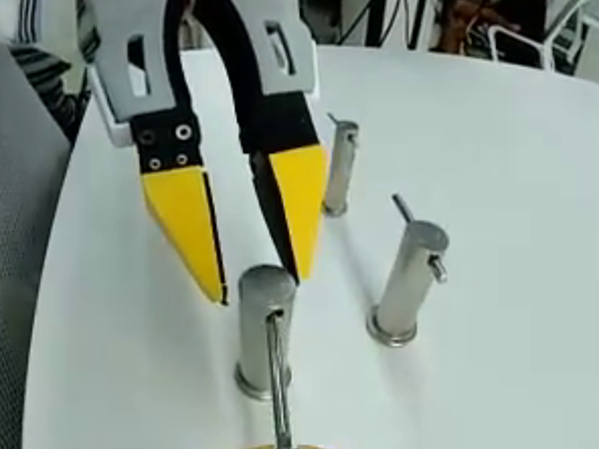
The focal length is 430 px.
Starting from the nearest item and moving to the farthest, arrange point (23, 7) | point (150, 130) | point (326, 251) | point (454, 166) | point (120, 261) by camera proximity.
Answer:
point (150, 130) < point (23, 7) < point (120, 261) < point (326, 251) < point (454, 166)

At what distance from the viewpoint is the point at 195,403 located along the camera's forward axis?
0.559ft

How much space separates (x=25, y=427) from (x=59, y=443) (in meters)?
0.020

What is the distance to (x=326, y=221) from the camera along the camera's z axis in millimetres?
275

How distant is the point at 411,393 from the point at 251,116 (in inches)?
5.53

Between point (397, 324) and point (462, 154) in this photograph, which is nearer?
point (397, 324)

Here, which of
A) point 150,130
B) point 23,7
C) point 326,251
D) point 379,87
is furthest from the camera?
point 379,87

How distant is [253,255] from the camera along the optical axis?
0.245 metres

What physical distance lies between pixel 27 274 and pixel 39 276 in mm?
11

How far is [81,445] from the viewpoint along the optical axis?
0.146m

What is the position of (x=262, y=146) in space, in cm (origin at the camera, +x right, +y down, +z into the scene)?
(-1.3, -2.7, 14.6)

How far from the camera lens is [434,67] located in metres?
0.564

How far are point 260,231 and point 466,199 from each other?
0.535 ft

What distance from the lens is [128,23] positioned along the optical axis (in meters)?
0.136

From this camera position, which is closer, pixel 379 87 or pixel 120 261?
pixel 120 261

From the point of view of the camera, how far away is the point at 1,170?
0.805ft

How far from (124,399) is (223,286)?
0.265 feet

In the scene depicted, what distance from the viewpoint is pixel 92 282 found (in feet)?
0.712

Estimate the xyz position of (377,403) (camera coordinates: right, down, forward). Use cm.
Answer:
(3.6, 8.0, 18.0)

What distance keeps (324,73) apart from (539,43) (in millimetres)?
1915

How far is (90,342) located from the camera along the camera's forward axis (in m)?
0.187

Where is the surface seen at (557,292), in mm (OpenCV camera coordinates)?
(172, 41, 246)

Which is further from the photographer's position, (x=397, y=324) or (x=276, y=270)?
(x=397, y=324)
